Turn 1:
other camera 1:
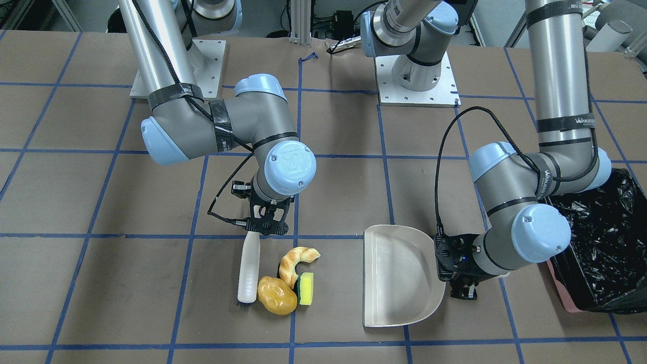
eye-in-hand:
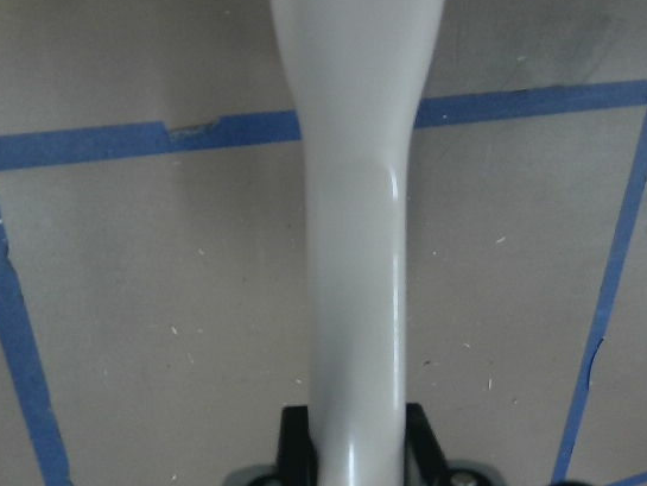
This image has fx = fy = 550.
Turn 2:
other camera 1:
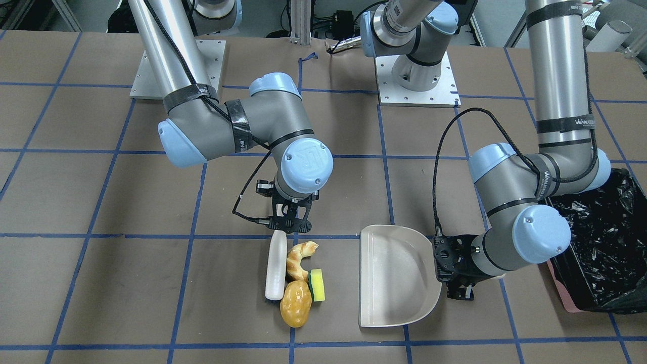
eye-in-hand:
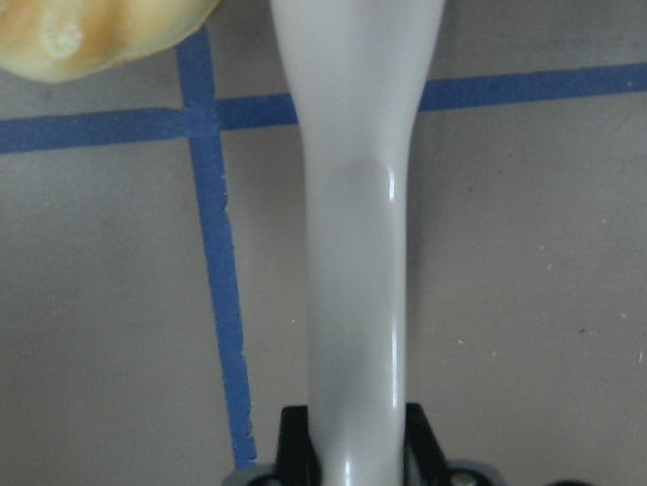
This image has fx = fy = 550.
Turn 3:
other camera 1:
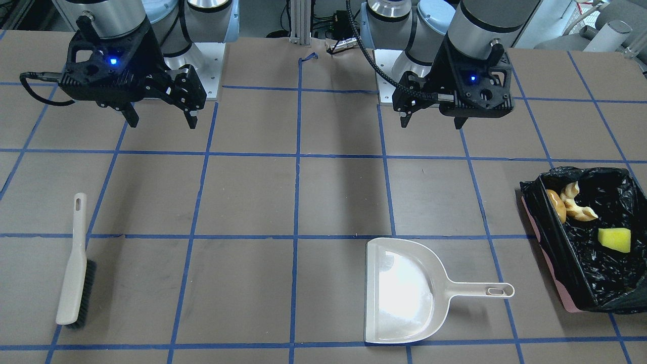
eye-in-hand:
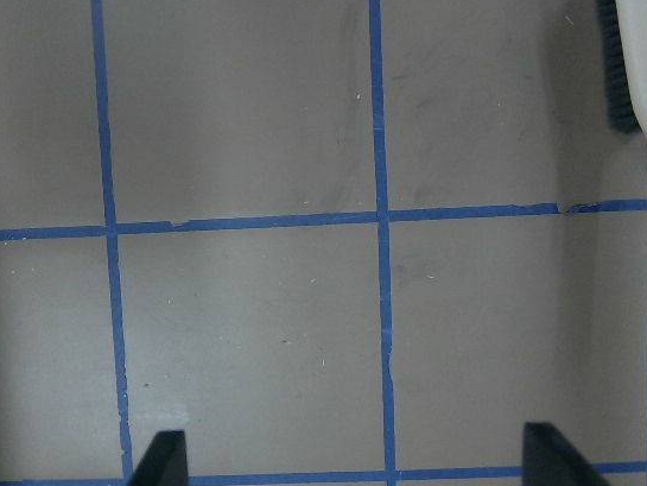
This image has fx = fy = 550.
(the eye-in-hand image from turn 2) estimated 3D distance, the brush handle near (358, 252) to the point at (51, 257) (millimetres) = 112
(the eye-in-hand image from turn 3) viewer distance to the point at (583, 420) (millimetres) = 504
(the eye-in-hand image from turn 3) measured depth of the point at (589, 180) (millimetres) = 485
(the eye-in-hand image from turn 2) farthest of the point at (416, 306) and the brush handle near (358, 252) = point at (416, 306)
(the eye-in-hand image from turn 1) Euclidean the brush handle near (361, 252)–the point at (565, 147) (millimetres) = 136
